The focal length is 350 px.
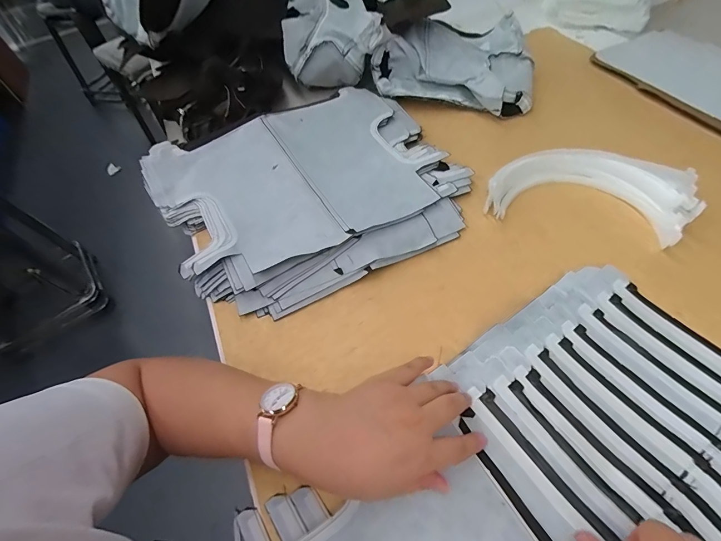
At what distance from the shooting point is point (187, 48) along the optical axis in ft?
2.298

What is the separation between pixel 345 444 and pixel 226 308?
0.243 m

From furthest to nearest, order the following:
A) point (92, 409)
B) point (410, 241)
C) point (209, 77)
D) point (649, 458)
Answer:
1. point (209, 77)
2. point (410, 241)
3. point (649, 458)
4. point (92, 409)

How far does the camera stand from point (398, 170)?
0.491 metres

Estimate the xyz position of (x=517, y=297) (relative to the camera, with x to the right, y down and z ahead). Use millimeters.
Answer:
(177, 30, 399)

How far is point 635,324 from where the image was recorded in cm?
36.3

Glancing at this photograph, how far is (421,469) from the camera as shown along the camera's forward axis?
0.259 m

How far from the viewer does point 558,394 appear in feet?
1.074

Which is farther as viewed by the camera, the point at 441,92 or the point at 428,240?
the point at 441,92

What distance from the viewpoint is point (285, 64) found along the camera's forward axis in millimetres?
649

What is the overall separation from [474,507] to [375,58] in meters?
0.622

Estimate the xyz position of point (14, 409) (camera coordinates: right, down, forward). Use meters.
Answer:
(-0.237, 0.096, 0.243)

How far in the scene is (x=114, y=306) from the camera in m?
1.386

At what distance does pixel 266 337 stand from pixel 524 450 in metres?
0.276

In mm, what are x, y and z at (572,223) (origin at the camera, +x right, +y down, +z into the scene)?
(265, -59, 443)

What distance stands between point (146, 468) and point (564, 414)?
1.256 ft

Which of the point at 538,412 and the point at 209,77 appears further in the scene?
the point at 209,77

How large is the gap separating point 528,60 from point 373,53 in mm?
277

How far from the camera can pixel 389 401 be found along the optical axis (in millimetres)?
266

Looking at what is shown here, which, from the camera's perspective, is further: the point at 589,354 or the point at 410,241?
the point at 410,241

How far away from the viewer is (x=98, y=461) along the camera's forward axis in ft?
0.787

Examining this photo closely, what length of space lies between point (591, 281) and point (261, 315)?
370 mm

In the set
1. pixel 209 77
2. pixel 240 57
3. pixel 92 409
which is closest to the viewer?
pixel 92 409
